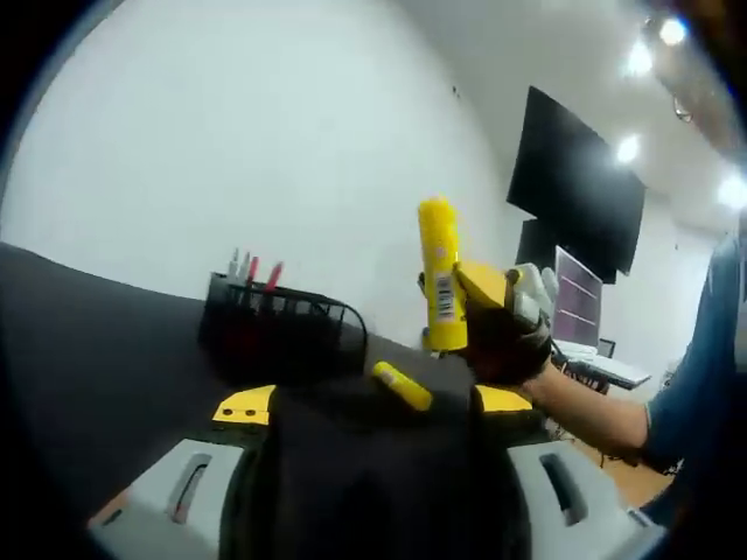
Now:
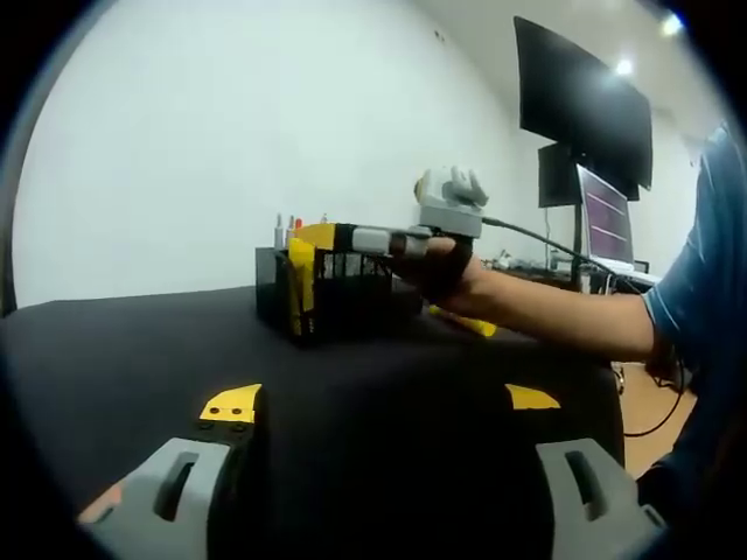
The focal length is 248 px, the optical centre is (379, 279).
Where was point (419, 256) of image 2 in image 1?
moved
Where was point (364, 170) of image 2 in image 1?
[345, 216]
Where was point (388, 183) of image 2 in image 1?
[365, 233]
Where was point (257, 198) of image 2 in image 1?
[234, 218]
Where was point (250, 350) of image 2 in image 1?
[183, 374]
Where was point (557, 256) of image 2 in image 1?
hidden
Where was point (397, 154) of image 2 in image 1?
[381, 206]
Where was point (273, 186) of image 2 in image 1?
[252, 210]
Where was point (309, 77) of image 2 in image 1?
[318, 109]
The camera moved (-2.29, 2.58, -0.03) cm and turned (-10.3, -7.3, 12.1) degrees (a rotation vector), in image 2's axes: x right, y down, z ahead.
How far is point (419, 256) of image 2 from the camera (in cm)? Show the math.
Same point in image 1: it moved, so can't triangulate
Estimated depth ≈ 21.3 cm
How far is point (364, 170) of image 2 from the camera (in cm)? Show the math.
Same point in image 1: (345, 216)
Lens distortion: too large to triangulate
Estimated depth ≈ 75.6 cm
